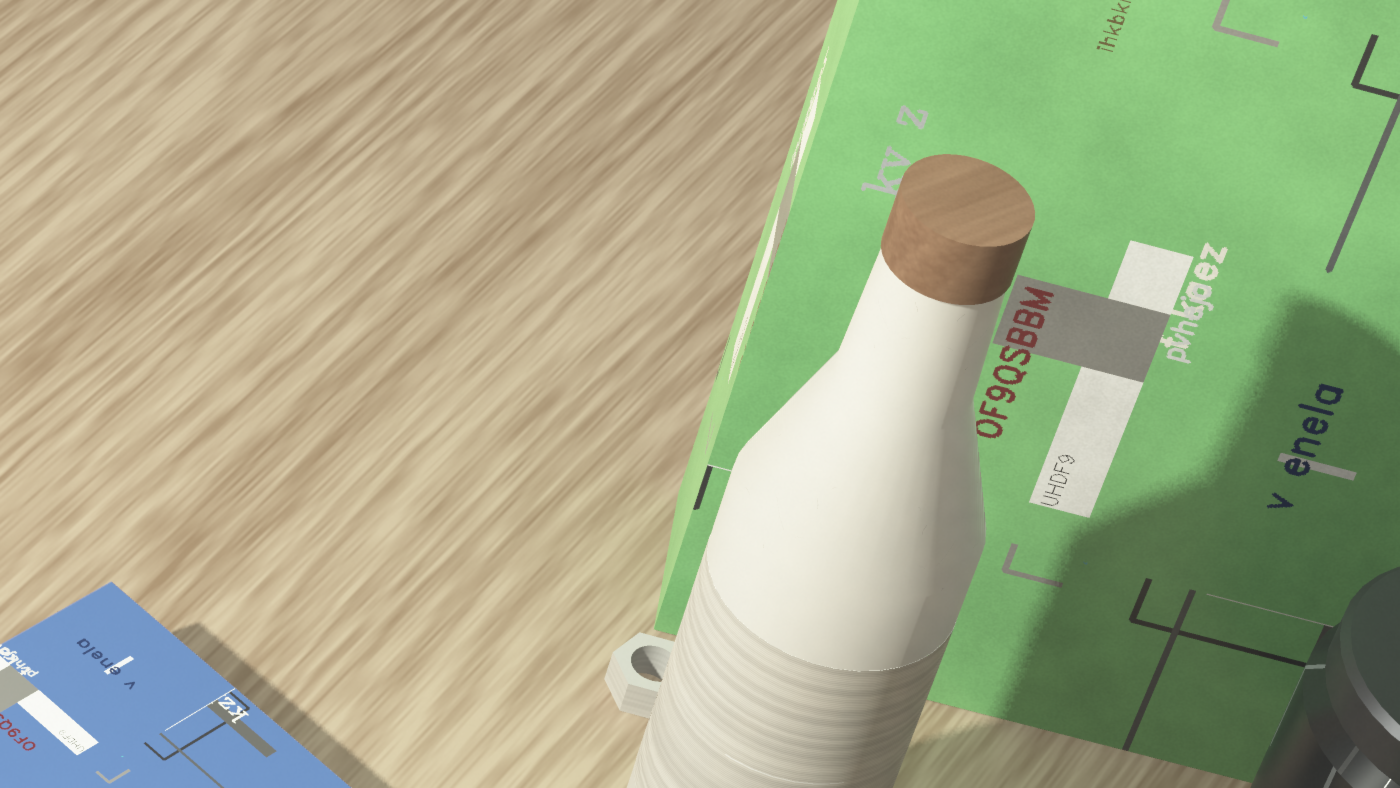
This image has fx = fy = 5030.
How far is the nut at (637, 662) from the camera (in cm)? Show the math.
Actual size ≈ 2.1 cm
Edge pixels: (623, 710), (647, 634)
Size in the image = √((647 - 623)² + (710 - 634)²) = 80 px
Distance from the camera = focal length × actual size / size in the image = 5030 × 2.1 / 80 = 132.0 cm
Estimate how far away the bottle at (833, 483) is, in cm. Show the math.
Actual size ≈ 5.9 cm
Edge pixels: (740, 452), (985, 535)
Size in the image = √((985 - 740)² + (535 - 452)²) = 259 px
Distance from the camera = focal length × actual size / size in the image = 5030 × 5.9 / 259 = 114.6 cm
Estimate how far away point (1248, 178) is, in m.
1.18
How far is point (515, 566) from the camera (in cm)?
130.4
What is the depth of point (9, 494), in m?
1.28
